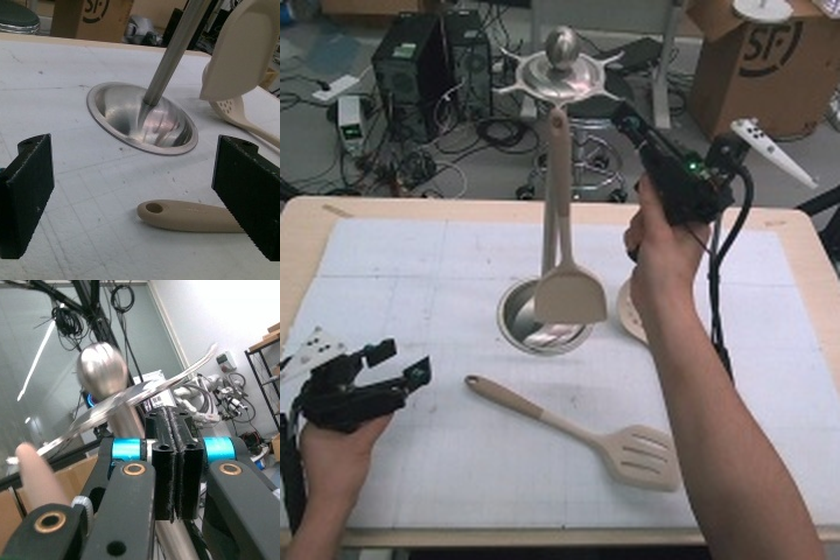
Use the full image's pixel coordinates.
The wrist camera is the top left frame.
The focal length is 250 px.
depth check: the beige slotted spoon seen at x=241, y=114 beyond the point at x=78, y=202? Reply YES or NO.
YES.
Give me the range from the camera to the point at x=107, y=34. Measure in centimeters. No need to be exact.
Around 182 cm.
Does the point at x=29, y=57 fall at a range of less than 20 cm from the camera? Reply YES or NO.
NO.
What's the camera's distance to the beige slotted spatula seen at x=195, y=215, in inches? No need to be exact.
Around 8 in.
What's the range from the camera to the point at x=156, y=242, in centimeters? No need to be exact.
Around 19 cm.
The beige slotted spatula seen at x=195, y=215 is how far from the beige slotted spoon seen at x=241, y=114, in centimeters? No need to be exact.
Around 27 cm.
